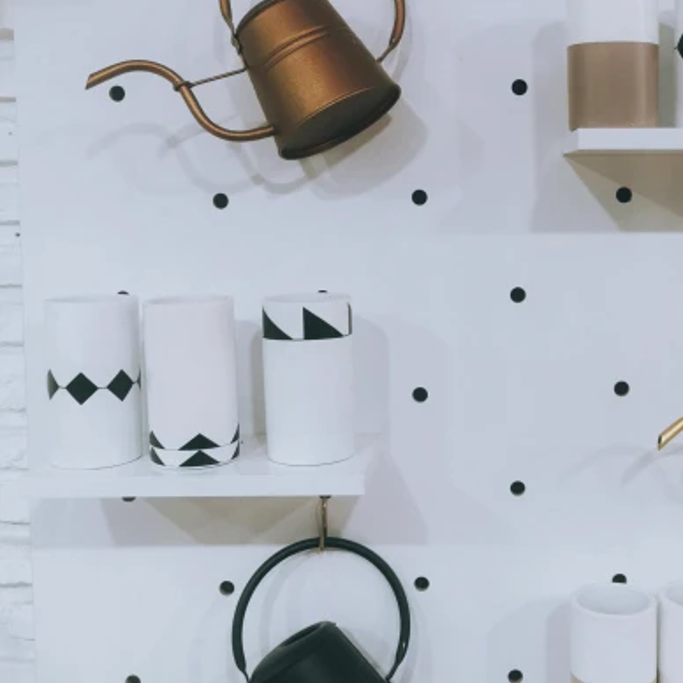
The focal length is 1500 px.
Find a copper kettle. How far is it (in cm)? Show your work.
Pixel: (296, 57)
Opposite edges: (88, 88), (402, 25)
Span in pixels = √((402 - 88)² + (88 - 25)²) = 320 px
Physical span ≈ 24.9 cm
Distance = focal length · physical span / span in pixels = 1500 · 24.9 / 320 = 116.7 cm
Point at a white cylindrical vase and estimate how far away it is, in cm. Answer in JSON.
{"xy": [613, 676], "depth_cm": 120.7}
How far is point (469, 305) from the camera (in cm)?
128.9
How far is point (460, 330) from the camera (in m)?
1.290
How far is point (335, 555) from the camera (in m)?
1.305
